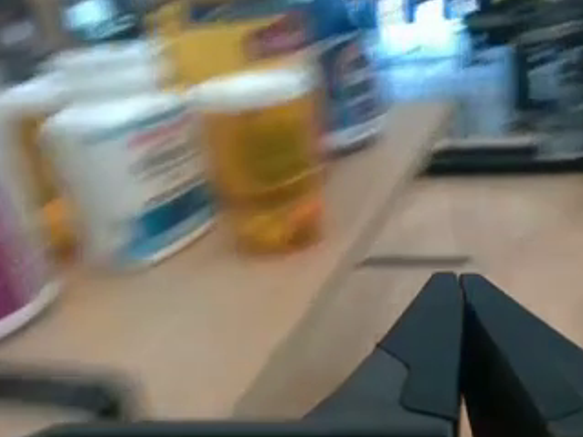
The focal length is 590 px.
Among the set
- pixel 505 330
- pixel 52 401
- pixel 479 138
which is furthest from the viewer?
pixel 479 138

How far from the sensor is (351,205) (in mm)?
275

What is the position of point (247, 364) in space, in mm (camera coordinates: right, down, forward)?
(-11, 40, 170)

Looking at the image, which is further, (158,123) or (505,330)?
(158,123)

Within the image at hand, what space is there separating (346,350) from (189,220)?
0.203 m

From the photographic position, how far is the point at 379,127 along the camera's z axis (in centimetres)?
37.3

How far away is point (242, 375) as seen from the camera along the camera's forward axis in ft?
0.539

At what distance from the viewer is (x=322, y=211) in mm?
273

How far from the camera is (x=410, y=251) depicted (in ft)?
1.797

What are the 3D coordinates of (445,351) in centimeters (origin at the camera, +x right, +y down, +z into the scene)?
(1.9, 1.7, 7.2)

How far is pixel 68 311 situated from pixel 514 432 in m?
0.185

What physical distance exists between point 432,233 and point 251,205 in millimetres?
378

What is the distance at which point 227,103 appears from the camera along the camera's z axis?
0.709 ft

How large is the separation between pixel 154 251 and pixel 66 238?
0.041m

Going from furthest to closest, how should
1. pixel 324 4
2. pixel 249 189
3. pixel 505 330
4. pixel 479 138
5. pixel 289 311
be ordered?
pixel 479 138, pixel 324 4, pixel 249 189, pixel 289 311, pixel 505 330

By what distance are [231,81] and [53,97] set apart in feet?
0.224

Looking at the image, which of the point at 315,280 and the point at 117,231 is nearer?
the point at 315,280

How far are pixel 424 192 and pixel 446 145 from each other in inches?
5.83

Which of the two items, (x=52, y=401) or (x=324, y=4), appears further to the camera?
(x=324, y=4)

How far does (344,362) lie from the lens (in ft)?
1.338

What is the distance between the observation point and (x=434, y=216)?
61.3cm

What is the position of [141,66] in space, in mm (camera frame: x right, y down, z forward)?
(-56, -59, 241)

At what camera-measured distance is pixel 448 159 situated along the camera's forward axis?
0.740 m
